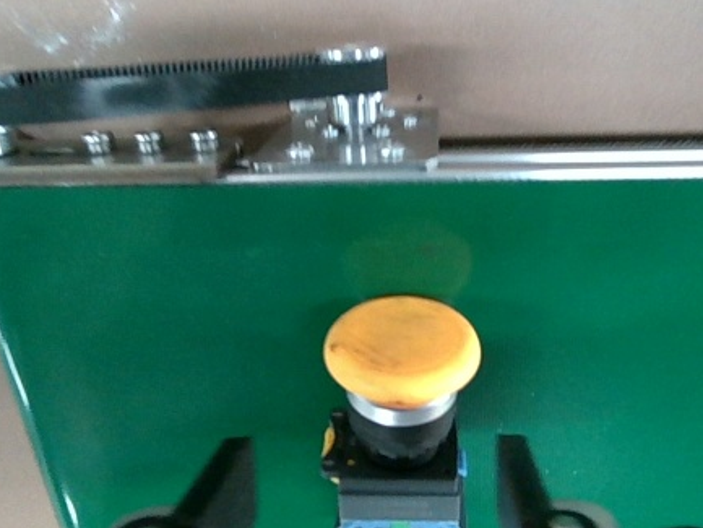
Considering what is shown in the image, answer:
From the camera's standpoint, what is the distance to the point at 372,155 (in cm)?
16.5

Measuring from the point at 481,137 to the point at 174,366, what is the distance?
0.13 metres

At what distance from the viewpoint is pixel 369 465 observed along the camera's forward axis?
170 millimetres

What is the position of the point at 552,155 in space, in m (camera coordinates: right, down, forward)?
(0.053, -0.029, 0.161)

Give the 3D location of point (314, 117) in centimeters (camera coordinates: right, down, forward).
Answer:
(-1.1, -4.3, 18.6)

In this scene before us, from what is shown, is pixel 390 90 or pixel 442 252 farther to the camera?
pixel 390 90

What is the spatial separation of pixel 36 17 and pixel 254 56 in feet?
0.24

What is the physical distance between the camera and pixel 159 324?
0.19 metres

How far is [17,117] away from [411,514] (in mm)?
144

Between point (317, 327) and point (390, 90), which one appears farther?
point (390, 90)

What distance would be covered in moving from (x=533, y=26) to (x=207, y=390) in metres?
0.15

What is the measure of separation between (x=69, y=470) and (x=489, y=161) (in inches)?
6.55

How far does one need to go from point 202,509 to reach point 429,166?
92 mm

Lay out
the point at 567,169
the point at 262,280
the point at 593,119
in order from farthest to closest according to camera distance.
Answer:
the point at 593,119, the point at 262,280, the point at 567,169

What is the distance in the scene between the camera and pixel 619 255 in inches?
6.27

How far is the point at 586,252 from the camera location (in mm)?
160

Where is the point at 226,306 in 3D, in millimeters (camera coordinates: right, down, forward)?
(-34, 12, 180)

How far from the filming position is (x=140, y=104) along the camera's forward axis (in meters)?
0.17

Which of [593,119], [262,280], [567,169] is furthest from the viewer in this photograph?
[593,119]

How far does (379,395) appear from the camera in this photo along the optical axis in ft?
0.50

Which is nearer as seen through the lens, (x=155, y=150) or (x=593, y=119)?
(x=155, y=150)

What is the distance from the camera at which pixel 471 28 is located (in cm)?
20.2

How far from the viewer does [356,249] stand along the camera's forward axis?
16.8cm
